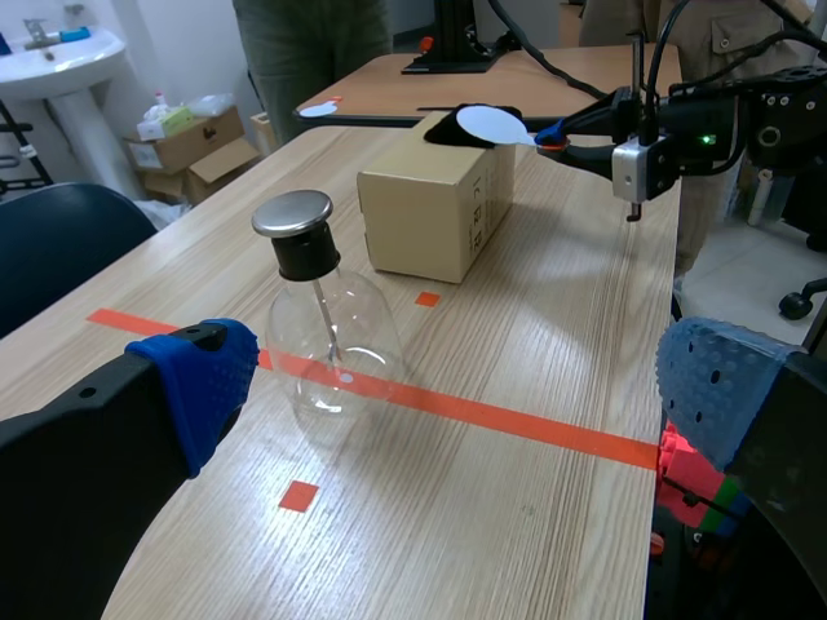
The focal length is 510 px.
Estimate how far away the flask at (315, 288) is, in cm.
35.4
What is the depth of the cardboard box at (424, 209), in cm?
48.4
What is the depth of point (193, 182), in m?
2.176
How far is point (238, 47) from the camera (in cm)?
232.0
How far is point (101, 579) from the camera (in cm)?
7.3
